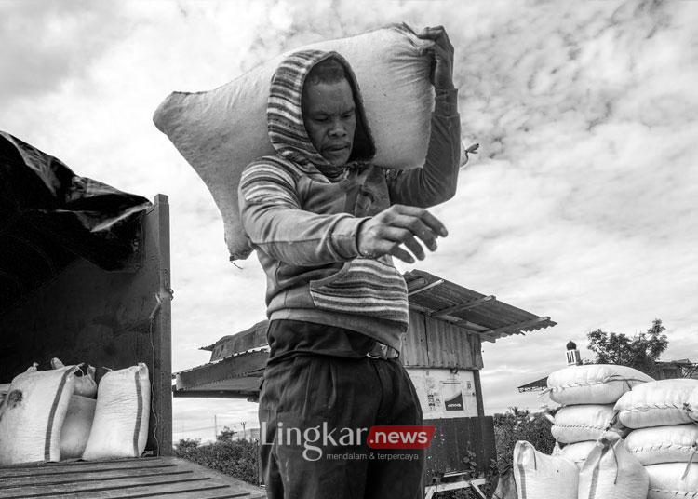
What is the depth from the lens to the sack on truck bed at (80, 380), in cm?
336.3
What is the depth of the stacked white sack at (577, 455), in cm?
532.4
